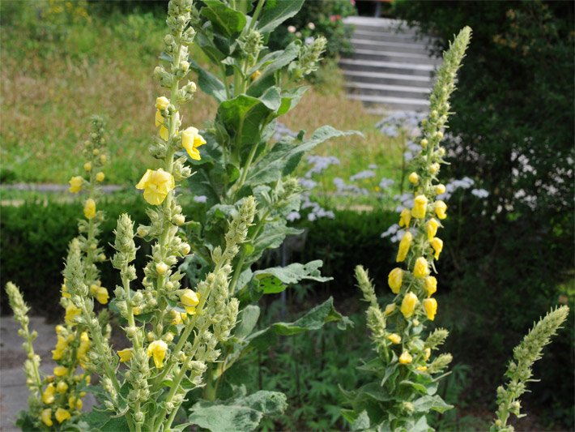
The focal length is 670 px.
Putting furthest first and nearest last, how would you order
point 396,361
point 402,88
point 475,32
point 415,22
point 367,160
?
point 402,88 → point 367,160 → point 415,22 → point 475,32 → point 396,361

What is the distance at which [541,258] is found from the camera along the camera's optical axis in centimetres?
432

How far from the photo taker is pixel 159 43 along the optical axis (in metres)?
12.4

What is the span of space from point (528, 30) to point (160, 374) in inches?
145

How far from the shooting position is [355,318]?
483 cm

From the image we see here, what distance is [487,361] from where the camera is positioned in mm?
4609

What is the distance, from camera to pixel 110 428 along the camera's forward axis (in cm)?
158

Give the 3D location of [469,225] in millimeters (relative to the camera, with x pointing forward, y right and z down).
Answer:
(4953, 1345, 72)

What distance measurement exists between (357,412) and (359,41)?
1331 cm

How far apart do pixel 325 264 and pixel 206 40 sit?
351 cm

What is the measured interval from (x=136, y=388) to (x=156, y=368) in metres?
0.14

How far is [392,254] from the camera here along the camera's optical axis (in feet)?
17.6

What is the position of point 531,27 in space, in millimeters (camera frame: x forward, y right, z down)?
(4270, 1557, -1198)

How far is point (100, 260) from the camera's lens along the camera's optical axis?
2.19 m

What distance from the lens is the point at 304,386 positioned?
4184 mm

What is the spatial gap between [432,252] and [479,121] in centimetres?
277

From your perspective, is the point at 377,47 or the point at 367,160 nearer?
the point at 367,160

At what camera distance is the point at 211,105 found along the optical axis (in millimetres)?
10516

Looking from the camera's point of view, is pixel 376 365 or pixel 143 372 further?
pixel 376 365

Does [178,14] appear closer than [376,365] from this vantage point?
Yes

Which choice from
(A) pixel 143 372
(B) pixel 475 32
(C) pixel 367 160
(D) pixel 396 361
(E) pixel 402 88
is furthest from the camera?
(E) pixel 402 88

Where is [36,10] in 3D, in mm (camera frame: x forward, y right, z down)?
(12180, -4559, -3727)

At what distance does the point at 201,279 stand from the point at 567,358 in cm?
285
